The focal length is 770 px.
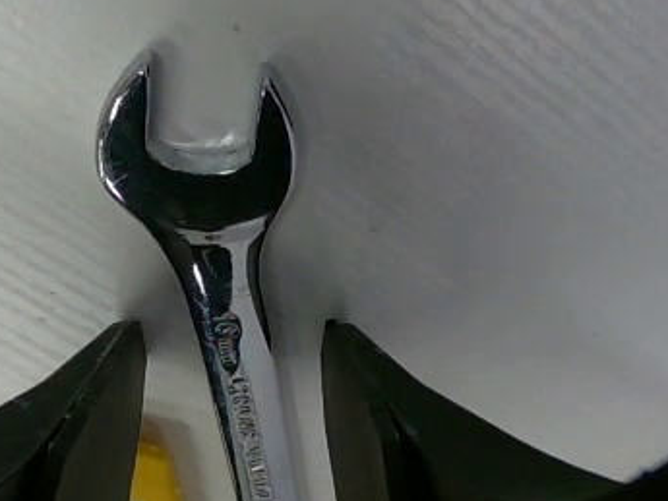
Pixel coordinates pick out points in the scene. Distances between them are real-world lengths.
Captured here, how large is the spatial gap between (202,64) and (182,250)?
3.3cm

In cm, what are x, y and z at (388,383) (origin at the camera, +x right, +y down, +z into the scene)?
(0.7, 1.8, 10.7)

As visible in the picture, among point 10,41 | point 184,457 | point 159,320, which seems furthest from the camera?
point 184,457

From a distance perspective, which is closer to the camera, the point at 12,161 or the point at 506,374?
the point at 12,161

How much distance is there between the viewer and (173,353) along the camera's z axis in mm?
149

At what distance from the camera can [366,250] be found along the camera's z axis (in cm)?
13.9

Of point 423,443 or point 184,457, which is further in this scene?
point 184,457

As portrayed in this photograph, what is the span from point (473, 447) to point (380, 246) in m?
0.06

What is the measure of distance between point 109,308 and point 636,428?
0.11 meters

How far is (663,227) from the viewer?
142 millimetres

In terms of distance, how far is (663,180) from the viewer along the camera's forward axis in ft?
0.45

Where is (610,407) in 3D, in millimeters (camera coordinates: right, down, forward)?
(57, 32, 168)

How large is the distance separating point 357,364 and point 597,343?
63mm

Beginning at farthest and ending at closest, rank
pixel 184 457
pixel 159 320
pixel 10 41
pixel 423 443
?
pixel 184 457, pixel 159 320, pixel 10 41, pixel 423 443

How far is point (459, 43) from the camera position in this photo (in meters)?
0.12

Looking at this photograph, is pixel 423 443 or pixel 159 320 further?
pixel 159 320

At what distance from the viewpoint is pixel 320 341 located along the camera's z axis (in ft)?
0.49

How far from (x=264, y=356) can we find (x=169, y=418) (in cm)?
3.0

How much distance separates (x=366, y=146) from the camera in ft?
0.41

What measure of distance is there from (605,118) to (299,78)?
0.163 ft

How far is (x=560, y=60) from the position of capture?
0.12 metres

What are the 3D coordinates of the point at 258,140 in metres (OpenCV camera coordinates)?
(-0.012, -0.018, 0.121)

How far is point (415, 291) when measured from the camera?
0.14 m
